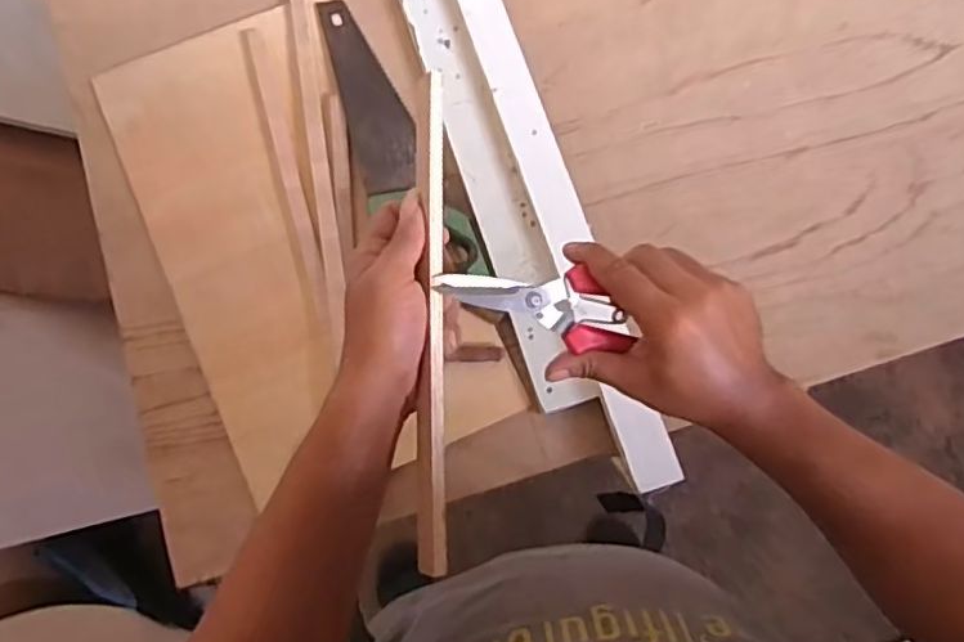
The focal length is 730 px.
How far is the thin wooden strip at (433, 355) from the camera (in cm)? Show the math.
Endpoints: (433, 72), (430, 579)
Physical size ≈ 31.7 cm
Apparent size = sqrt((433 - 430)^2 + (579 - 72)^2) = 507 px
Depth = focal length * physical size / apparent size = 730 * 31.7 / 507 = 45.6 cm
